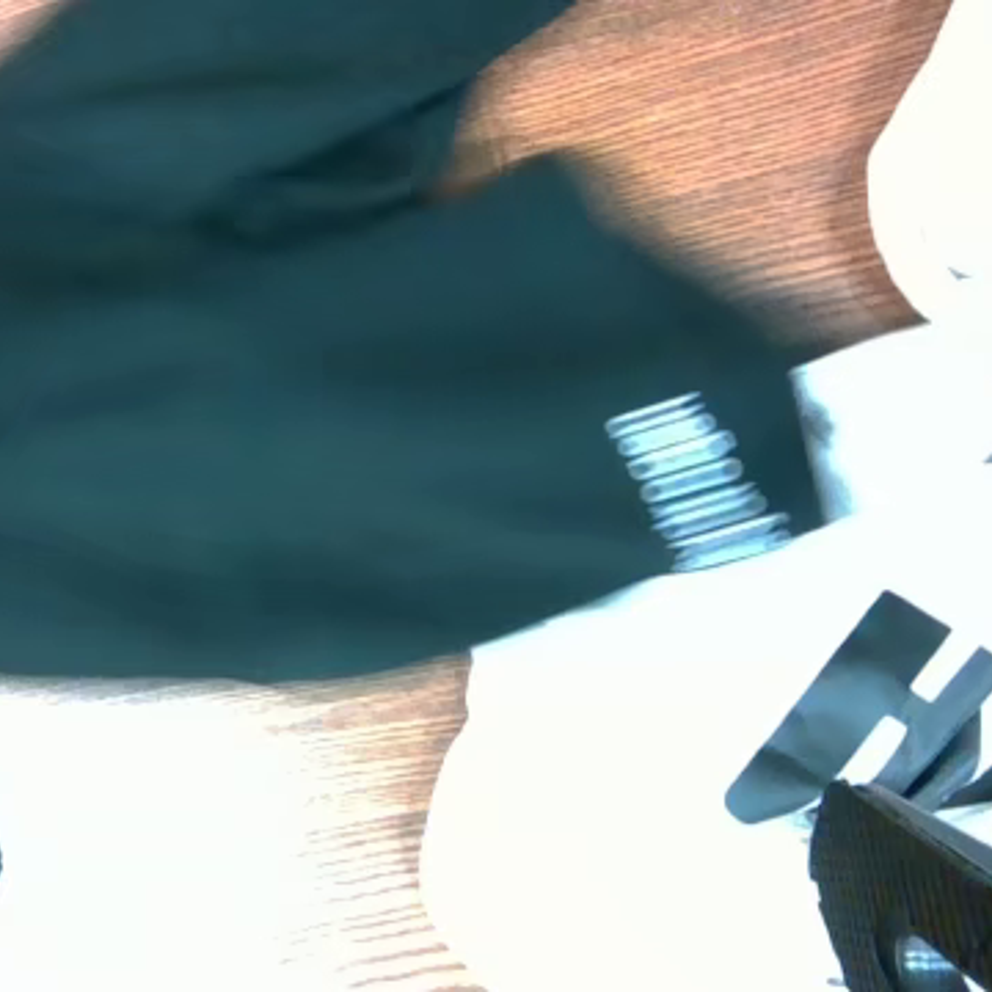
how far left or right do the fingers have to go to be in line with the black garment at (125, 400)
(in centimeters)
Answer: Left by 8.9cm
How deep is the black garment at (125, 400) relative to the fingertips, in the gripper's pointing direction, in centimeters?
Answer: Approximately 19.8cm
